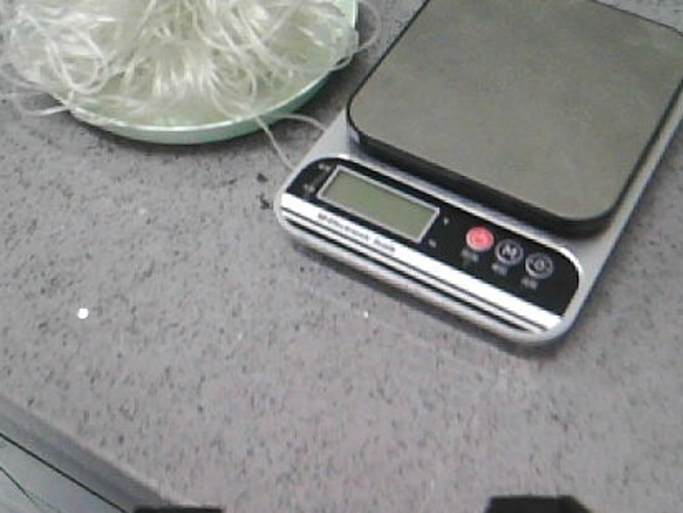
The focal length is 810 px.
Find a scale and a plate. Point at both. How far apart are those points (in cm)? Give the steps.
Scale: at (486, 163), depth ≈ 37.4 cm
Plate: at (166, 135), depth ≈ 41.1 cm
Difference across the image ≈ 15.5 cm
Depth difference = 41.1 - 37.4 = 3.7 cm
Distance = √(difference across the image² + depth difference²) = √(15.5² + 3.7²) = 15.9 cm
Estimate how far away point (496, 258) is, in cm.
36.4
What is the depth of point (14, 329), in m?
0.372
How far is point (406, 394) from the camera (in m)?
0.354
